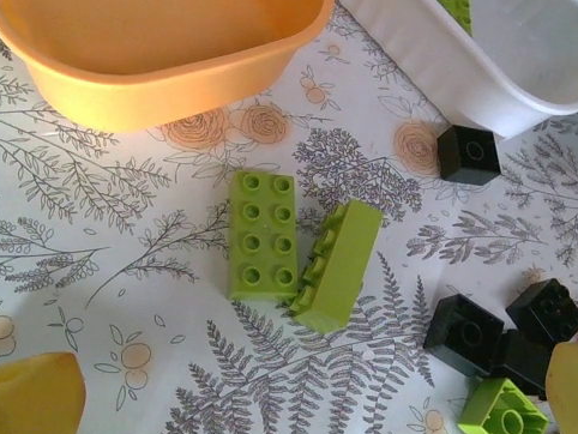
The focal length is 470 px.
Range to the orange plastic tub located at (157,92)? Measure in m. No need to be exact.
around 0.20 m

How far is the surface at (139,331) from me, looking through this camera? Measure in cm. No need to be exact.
around 22 cm

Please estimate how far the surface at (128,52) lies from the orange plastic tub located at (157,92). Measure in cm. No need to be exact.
around 8 cm

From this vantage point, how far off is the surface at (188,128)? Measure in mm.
around 262 mm

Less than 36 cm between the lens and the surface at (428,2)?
yes

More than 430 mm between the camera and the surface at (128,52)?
no

